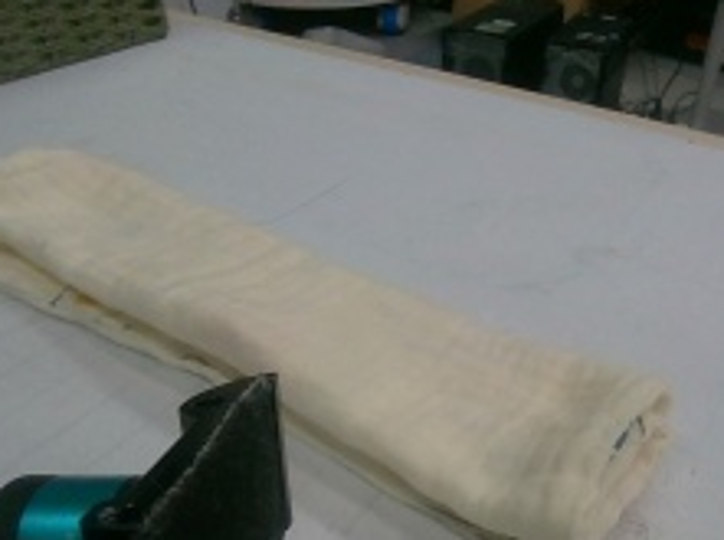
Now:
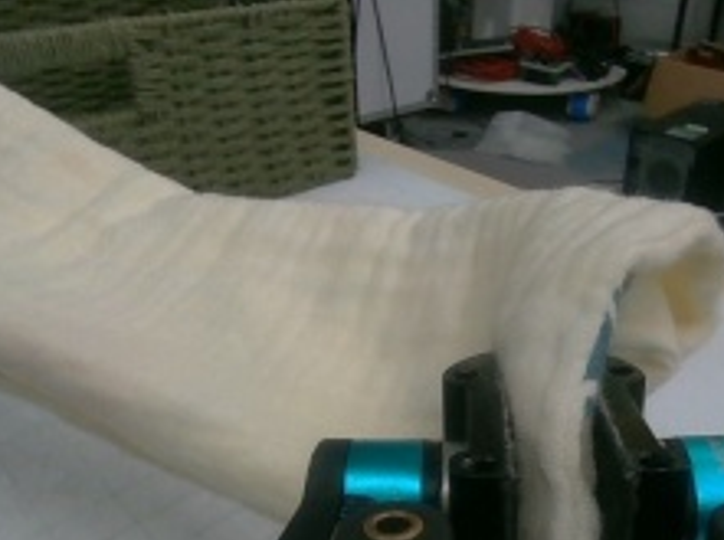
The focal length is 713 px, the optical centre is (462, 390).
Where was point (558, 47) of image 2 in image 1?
out of view
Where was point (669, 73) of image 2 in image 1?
out of view
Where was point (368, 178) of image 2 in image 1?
[181, 39]
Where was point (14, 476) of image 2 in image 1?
out of view
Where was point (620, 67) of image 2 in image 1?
out of view
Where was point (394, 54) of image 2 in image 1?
out of view
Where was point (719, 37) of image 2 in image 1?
out of view
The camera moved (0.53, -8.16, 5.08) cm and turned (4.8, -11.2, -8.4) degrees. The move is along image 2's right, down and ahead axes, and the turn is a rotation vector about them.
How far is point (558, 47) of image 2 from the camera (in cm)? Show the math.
Match in image 1: out of view, so can't triangulate
Depth by eye ~ 289.4 cm
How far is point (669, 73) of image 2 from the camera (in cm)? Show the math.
Match in image 1: out of view, so can't triangulate
Depth by eye ~ 254.7 cm
